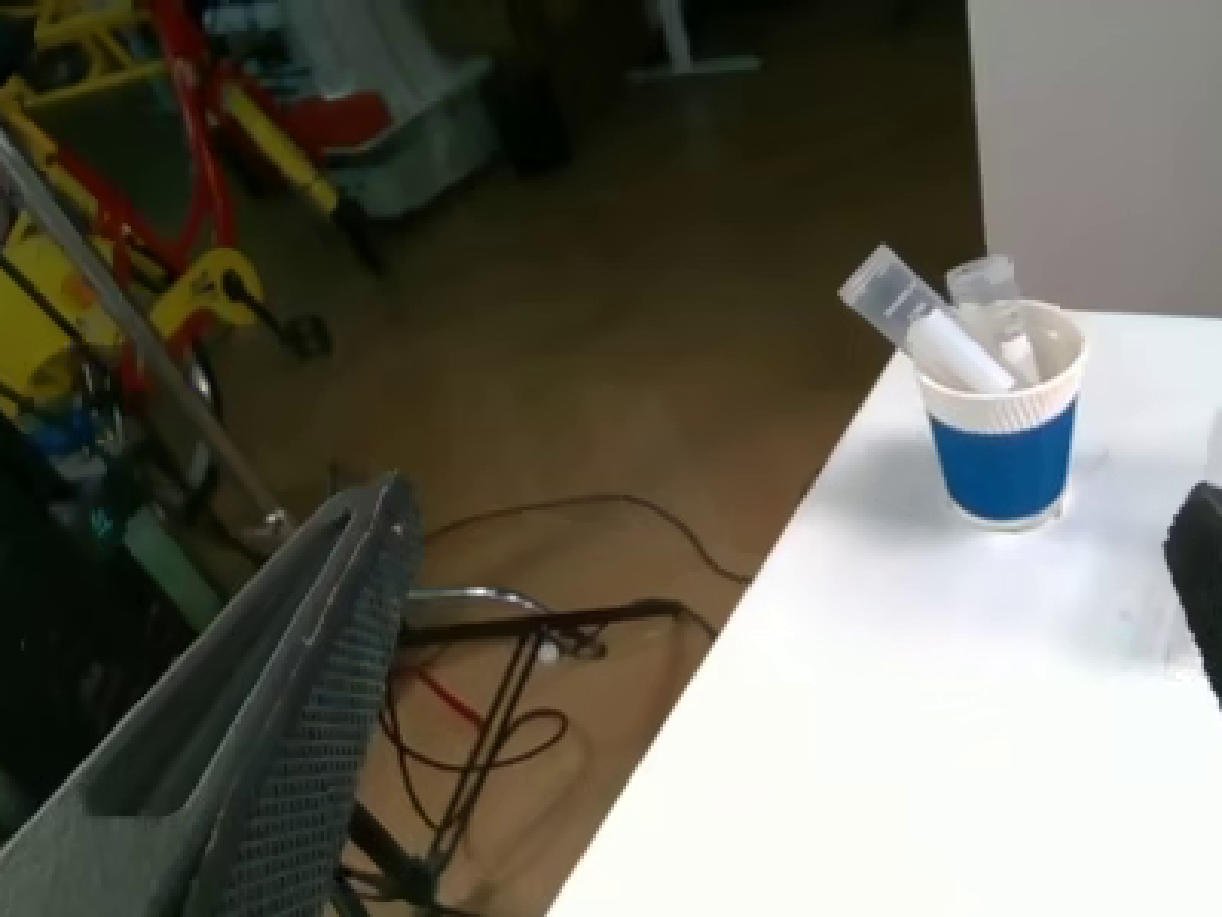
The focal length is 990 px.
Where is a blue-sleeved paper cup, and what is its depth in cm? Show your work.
Pixel: (1000, 429)
Opposite edges: (935, 437), (1078, 402)
Size in the image = √((1078 − 935)² + (437 − 402)²) = 147 px
Actual size ≈ 6.5 cm
Distance = focal length × actual size ÷ size in the image = 990 × 6.5 ÷ 147 = 43.8 cm
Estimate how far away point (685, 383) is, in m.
2.105
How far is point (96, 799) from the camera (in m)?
0.075
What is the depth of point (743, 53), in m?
3.385
